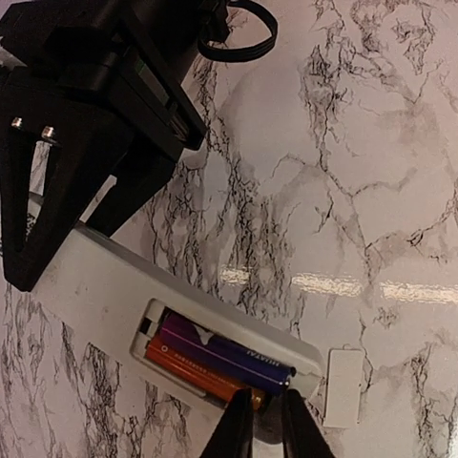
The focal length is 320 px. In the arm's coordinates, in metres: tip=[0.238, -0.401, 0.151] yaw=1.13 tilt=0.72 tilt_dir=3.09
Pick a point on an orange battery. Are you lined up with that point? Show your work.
Orange battery: at (216, 384)
Spot straight below the gripper: (269, 401)
Error right in the image ≈ -0.016 m
Error up in the image ≈ 0.007 m
Image right, in the arm's axes = (cos(yaw), sin(yaw)) = (cos(1.13), sin(1.13)) = (0.427, 0.904)
Image up, in the arm's axes = (-sin(yaw), cos(yaw)) = (-0.904, 0.427)
Move = error right * image right + error up * image up = -0.016 * (0.427, 0.904) + 0.007 * (-0.904, 0.427) = (-0.013, -0.011) m
Goal = tip + move = (0.238, -0.401) + (-0.013, -0.011) = (0.225, -0.412) m
Distance to move = sqrt((-0.013)^2 + (-0.011)^2) = 0.017 m
Lined up (within 0.02 m)? 0.017 < 0.02, so yes
